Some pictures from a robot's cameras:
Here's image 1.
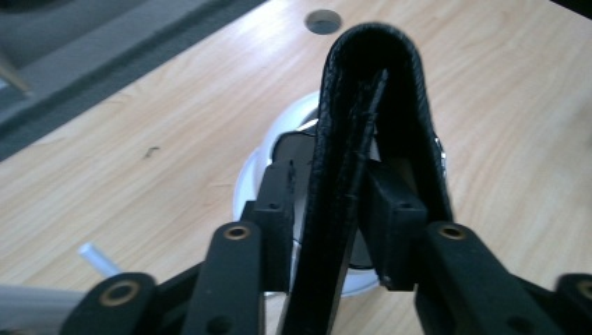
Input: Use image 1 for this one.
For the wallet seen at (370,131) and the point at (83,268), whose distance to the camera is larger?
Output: the point at (83,268)
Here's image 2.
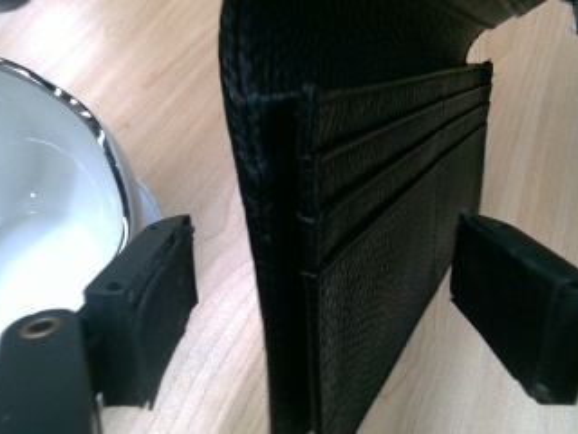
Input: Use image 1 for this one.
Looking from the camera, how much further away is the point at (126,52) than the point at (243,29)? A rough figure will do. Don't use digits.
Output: seven hundred eighty-eight millimetres
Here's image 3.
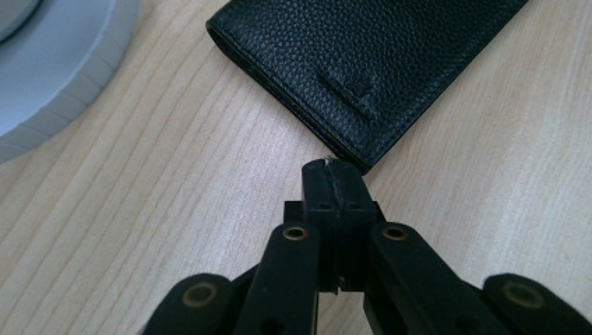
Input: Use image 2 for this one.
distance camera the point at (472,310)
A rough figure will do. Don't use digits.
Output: ninety-four millimetres
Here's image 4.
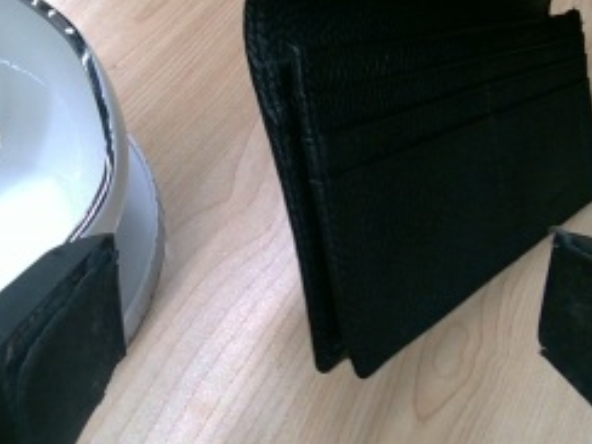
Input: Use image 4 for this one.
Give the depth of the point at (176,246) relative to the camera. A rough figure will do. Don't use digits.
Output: two hundred thirty-five millimetres
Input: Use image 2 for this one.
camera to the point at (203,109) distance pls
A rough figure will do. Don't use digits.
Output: two hundred seventy-five millimetres
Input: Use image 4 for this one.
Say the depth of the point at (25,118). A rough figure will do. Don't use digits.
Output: two hundred twenty-one millimetres
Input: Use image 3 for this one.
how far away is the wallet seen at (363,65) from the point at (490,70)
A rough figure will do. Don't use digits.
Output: sixty-four millimetres
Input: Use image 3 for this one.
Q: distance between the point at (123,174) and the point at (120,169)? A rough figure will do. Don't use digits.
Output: two millimetres
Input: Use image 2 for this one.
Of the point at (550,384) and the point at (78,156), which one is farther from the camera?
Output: the point at (78,156)
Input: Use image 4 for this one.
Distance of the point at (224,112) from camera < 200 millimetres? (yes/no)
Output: no
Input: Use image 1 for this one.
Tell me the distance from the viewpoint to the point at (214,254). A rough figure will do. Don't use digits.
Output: sixty-four millimetres
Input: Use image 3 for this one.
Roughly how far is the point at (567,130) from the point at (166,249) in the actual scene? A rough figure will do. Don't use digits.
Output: one hundred eighty-one millimetres
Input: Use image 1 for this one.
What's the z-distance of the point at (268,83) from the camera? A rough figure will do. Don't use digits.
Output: three hundred fifty-five millimetres
